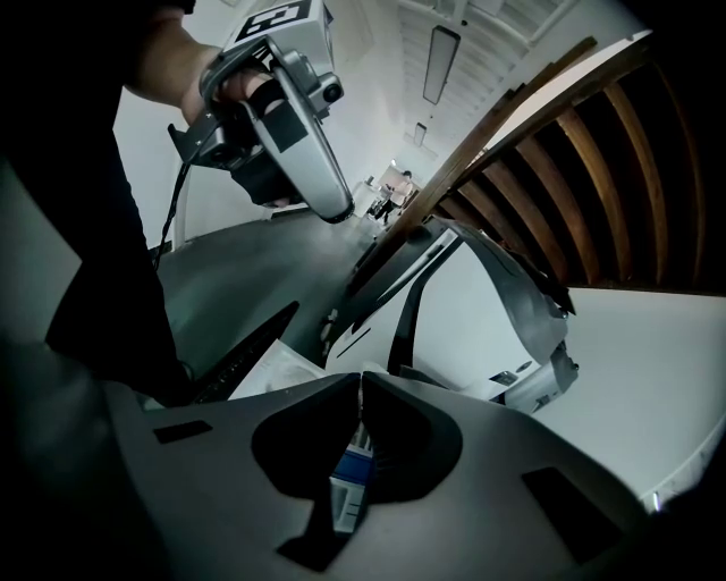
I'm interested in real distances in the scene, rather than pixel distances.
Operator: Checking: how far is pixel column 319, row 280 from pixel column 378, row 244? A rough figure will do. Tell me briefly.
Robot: Just about 2 ft.
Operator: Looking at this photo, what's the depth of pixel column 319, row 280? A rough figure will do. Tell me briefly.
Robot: Roughly 5 ft from the viewpoint.
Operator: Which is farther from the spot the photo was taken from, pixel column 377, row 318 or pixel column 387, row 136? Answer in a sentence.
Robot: Pixel column 387, row 136, it's more distant.
